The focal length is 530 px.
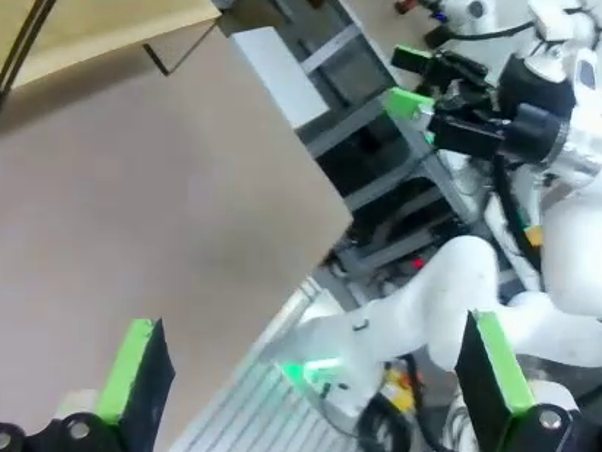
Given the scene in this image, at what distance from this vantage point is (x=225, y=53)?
39.03 inches

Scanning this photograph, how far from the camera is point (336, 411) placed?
3.335 feet

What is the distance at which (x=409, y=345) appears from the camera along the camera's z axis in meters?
0.912

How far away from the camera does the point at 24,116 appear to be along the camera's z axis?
639mm

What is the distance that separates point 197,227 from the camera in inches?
31.08

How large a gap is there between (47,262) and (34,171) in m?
0.122

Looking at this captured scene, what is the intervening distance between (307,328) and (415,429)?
372 mm

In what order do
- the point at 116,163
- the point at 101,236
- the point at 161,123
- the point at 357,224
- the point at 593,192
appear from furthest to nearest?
1. the point at 357,224
2. the point at 161,123
3. the point at 116,163
4. the point at 101,236
5. the point at 593,192

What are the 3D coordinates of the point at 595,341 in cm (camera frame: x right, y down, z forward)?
(48.5, 19.9, 77.4)

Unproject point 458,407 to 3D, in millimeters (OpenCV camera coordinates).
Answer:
(364, 428, 1160)

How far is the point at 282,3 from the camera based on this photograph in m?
3.031

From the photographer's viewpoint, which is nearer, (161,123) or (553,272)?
(553,272)

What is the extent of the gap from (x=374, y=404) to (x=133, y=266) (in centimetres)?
65.1

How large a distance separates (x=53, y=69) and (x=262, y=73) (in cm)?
132.6

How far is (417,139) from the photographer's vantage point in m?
1.857

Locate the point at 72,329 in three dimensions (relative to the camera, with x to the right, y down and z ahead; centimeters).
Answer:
(-27.3, 12.8, 59.0)

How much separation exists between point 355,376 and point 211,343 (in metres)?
0.365

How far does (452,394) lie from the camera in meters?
1.184

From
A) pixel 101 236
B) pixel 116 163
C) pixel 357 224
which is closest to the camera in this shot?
pixel 101 236

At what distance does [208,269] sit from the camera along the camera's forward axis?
776mm

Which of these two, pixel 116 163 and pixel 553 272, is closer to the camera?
pixel 553 272

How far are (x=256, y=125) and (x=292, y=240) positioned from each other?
23.0cm

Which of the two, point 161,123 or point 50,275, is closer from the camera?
point 50,275
